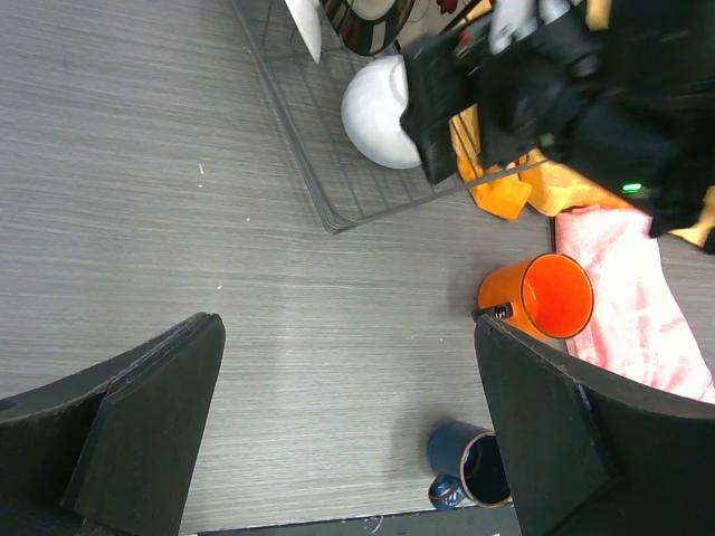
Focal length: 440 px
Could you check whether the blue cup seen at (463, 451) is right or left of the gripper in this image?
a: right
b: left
a
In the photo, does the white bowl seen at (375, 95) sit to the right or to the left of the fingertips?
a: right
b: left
a
